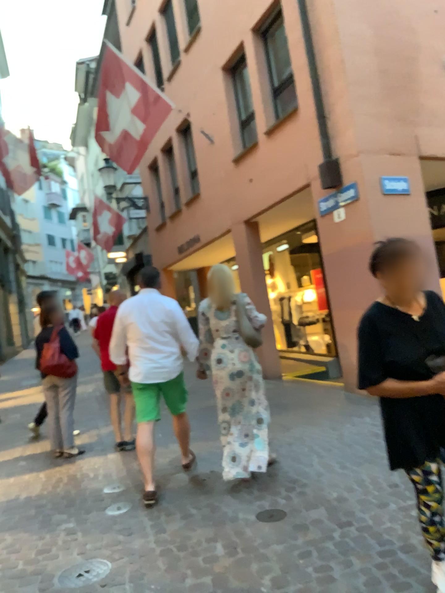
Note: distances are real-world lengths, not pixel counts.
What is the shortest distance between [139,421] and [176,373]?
47 centimetres

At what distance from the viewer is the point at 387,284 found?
6.66 ft

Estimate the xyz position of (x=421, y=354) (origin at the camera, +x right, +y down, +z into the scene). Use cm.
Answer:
(78, 25, 195)

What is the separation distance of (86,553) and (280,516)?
1.19 m

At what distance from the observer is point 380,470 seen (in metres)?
3.64

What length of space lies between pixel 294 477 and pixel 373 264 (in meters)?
2.22

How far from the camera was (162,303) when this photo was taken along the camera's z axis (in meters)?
3.96

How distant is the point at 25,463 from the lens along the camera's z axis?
4.83m

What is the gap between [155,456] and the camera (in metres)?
4.61

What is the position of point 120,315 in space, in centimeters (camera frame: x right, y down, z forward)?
(-82, 20, 403)

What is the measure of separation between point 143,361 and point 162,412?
1.64 feet

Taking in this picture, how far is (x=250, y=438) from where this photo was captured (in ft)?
12.2

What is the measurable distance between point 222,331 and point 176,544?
61.2 inches

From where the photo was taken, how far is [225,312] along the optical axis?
394 centimetres

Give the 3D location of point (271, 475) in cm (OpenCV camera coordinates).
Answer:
(38, 141, 380)

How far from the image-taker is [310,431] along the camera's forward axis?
4.78 metres

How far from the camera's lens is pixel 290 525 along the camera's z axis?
9.71ft

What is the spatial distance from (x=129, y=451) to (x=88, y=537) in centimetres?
179
